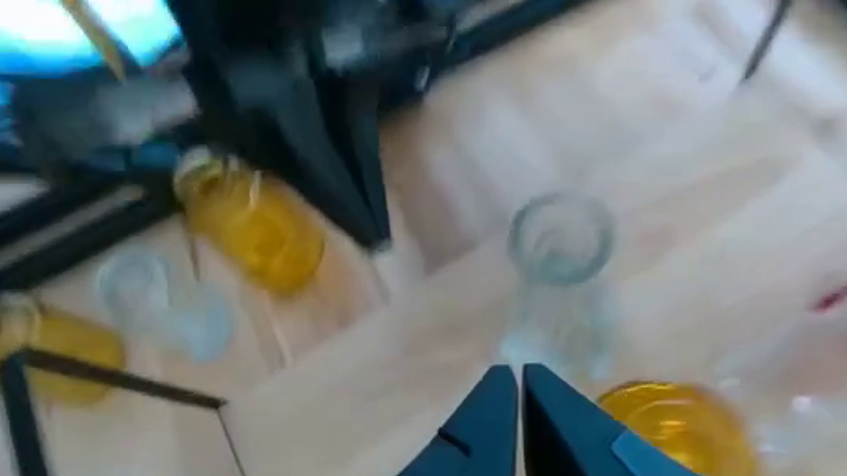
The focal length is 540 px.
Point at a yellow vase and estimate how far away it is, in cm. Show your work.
Position in the image: (243, 207)
Edge pixels: (183, 157), (315, 271)
Apparent span = sqrt((315 - 183)**2 + (271 - 157)**2) = 174 px
Actual span ~ 11.6 cm
Distance from the camera = focal length * actual span / apparent span = 540 * 11.6 / 174 = 36.0 cm
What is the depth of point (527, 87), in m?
0.428
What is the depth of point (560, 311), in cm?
31.2
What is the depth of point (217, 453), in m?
0.360
